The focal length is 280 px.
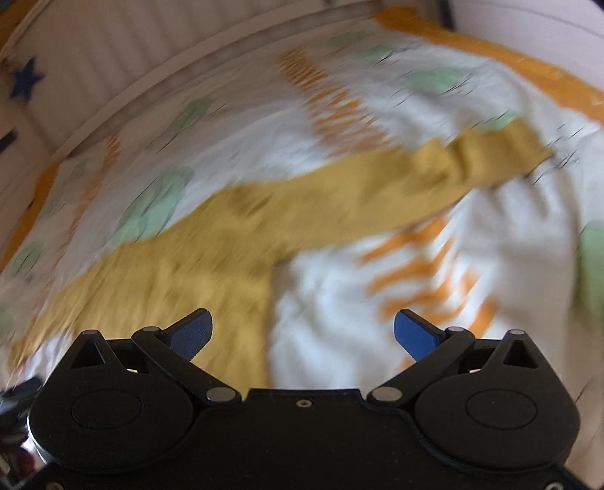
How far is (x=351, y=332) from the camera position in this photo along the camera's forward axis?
0.21 meters

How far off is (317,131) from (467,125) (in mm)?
235

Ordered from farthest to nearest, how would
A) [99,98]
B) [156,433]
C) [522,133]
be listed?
[99,98] → [522,133] → [156,433]

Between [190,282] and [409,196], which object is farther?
[190,282]

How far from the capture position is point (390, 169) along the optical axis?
0.976 ft

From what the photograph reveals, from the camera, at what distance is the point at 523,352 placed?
2.66 inches

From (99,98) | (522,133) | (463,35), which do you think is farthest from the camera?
(99,98)

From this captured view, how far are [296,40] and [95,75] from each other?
0.88 meters

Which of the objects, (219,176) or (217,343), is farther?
(219,176)

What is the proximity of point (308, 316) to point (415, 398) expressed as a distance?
0.591 feet

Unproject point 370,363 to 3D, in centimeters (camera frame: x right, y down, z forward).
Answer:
(4.6, 8.4, 18.9)

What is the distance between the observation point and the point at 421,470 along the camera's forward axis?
0.03m

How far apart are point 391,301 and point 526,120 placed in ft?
1.09

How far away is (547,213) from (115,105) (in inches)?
53.93

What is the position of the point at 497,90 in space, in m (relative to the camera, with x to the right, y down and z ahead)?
(0.324, -0.268, 0.338)

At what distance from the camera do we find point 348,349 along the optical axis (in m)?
0.20

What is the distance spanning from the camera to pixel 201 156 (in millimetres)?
543

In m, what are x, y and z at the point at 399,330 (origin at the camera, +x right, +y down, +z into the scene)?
(0.043, 0.038, 0.122)

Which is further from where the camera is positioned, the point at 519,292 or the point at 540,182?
the point at 540,182

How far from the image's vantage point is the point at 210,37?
0.79 m

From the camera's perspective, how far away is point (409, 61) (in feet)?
1.68

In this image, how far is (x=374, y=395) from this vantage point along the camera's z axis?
55 millimetres

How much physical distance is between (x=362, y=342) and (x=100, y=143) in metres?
1.32
